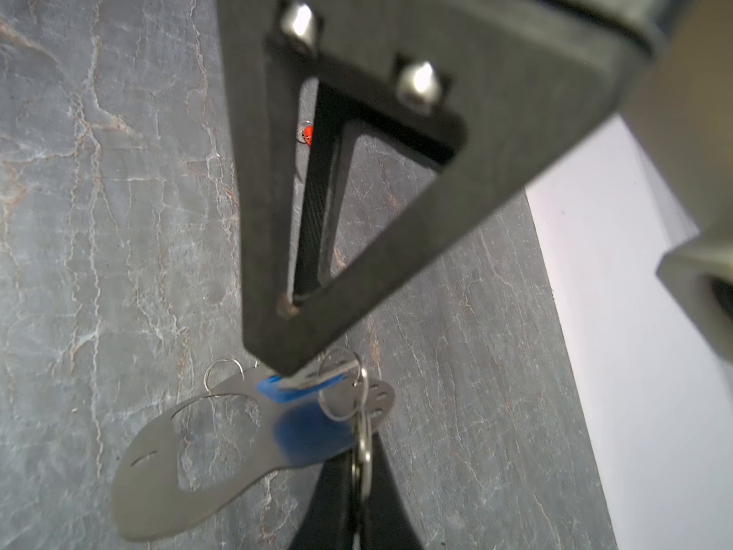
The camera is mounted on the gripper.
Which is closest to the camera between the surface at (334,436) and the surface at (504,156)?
The surface at (504,156).
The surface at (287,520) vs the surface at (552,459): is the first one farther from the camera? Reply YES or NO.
NO.
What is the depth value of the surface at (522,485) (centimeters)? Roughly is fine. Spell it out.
Thirty-seven centimetres.
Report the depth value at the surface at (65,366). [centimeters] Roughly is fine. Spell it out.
Sixteen centimetres.
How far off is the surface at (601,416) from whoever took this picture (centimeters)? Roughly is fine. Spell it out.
Fifty-one centimetres.
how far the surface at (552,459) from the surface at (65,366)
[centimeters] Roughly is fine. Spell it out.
Fifty-one centimetres.
